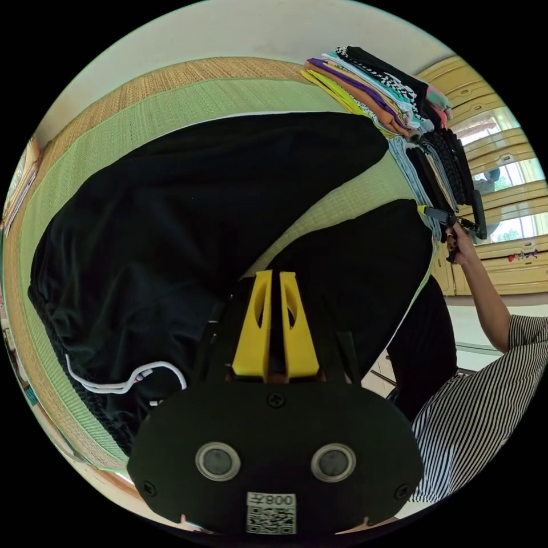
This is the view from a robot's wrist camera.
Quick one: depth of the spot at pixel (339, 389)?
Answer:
4.8 centimeters.
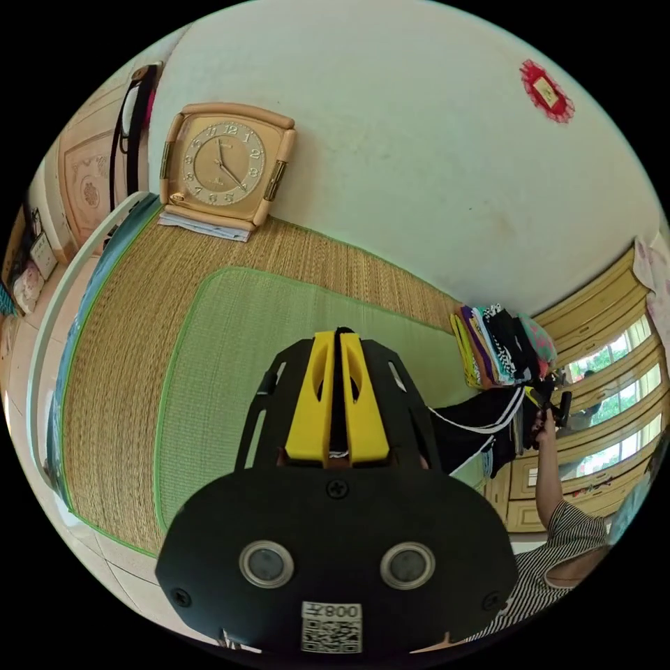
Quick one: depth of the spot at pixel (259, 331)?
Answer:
47.8 centimeters.
